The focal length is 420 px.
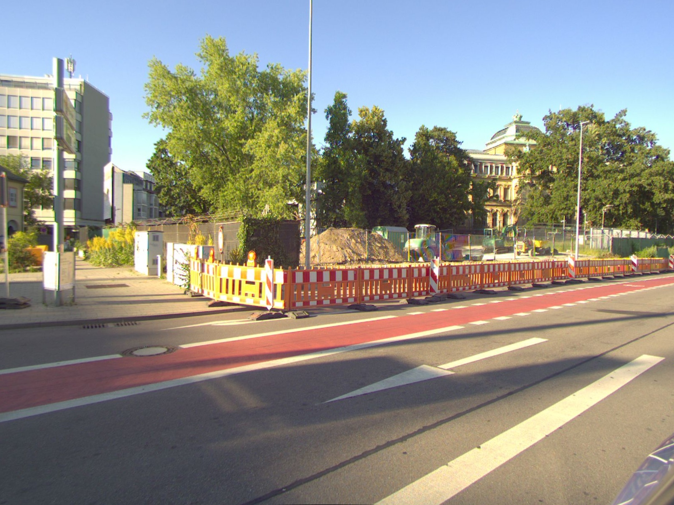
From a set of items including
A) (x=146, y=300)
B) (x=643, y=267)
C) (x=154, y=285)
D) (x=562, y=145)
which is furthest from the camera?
(x=562, y=145)

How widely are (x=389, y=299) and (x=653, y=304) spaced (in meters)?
7.27

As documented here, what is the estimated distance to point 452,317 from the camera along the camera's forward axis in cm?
945

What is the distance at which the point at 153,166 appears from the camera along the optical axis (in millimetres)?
49663

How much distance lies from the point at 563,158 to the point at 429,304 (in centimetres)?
6307

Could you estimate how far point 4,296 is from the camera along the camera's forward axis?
35.2 feet

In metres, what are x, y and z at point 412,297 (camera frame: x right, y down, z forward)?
(2.23, 1.28, 12.46)

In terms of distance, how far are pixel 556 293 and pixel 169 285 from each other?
1322cm

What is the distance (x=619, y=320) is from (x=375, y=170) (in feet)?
146

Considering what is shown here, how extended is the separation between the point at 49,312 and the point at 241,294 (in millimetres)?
4682

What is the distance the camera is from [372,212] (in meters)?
51.6

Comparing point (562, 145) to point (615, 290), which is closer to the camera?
point (615, 290)

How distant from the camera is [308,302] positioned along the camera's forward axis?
10182 millimetres

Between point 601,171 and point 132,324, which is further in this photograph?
point 601,171

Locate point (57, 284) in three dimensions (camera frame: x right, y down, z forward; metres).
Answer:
(-6.69, 0.74, 9.85)

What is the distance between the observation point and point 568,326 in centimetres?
822

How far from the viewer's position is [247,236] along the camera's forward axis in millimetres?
15507

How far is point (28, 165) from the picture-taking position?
224 ft

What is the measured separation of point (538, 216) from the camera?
75.9 m

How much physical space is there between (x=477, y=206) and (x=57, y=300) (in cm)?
7864

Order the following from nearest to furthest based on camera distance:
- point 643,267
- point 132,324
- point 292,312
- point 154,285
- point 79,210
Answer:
point 132,324
point 292,312
point 154,285
point 643,267
point 79,210

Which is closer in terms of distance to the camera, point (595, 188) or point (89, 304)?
point (89, 304)

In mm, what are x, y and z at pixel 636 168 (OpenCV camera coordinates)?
(42758, -11653, 60811)
